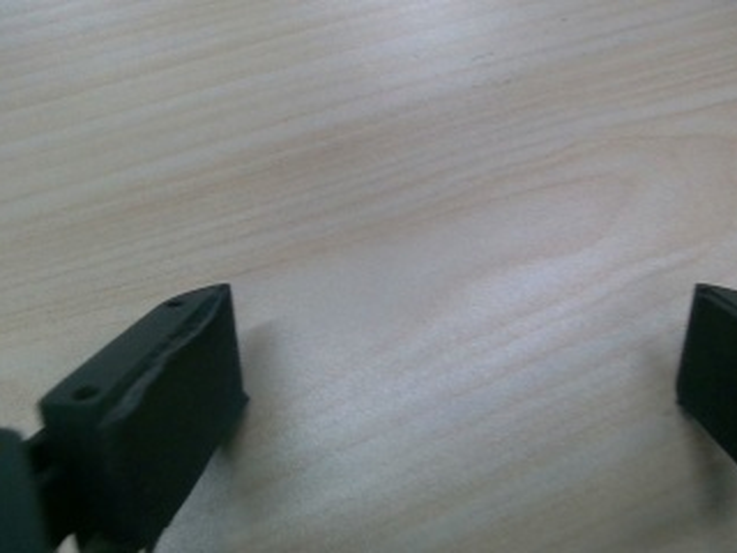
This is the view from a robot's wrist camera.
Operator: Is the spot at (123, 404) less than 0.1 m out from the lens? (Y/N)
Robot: Y
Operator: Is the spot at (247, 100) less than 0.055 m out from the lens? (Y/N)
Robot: N
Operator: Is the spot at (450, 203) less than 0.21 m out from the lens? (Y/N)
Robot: Y
